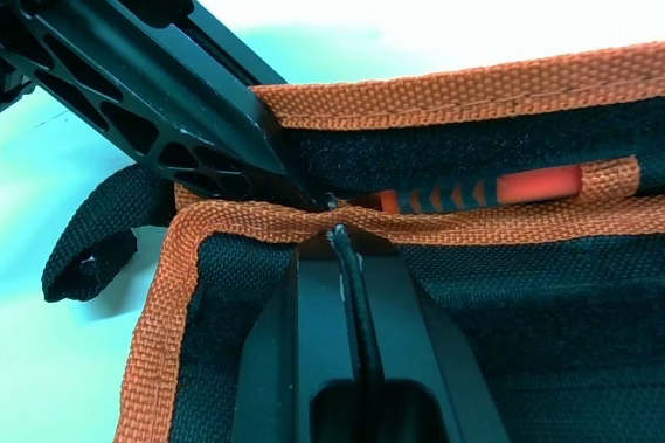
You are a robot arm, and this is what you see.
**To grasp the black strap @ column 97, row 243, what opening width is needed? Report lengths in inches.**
0.7

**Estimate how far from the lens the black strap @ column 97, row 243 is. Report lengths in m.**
0.105

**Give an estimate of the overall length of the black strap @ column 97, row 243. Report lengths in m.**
0.036

